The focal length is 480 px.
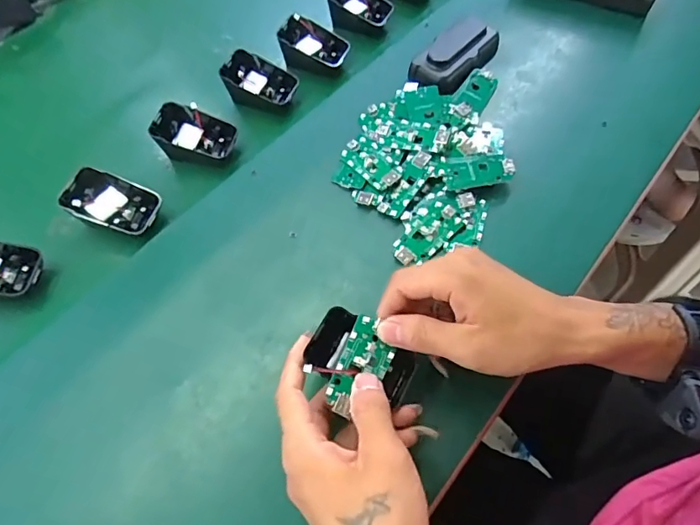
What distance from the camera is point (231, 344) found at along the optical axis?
0.37 metres

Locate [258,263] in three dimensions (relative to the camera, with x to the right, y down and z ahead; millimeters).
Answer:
(-71, 0, 397)

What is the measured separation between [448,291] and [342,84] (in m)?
0.31

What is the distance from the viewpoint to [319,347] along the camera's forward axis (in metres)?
0.30

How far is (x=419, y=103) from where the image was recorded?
1.468 ft

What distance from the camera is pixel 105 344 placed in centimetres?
37.3

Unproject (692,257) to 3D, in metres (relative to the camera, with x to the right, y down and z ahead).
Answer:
(0.633, -0.009, 0.842)

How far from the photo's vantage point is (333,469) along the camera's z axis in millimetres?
258

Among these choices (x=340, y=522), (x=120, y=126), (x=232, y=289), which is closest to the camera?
(x=340, y=522)

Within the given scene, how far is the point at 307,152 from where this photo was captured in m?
0.46

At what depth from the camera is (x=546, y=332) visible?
0.906ft

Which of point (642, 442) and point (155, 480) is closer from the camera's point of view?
point (155, 480)

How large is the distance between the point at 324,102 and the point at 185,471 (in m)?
0.36

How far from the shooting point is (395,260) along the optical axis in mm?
389

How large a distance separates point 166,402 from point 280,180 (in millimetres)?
202

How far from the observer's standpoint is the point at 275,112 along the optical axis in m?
0.49

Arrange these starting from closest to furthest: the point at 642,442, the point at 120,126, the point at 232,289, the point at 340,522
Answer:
the point at 340,522, the point at 232,289, the point at 642,442, the point at 120,126

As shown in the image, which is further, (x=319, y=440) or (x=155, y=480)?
(x=155, y=480)

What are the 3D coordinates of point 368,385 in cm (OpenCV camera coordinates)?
(1.2, 7.4, 29.4)

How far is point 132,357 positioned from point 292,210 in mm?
166

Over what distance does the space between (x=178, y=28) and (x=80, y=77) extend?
16.8cm

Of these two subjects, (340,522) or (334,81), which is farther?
(334,81)

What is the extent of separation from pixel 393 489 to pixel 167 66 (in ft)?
2.32
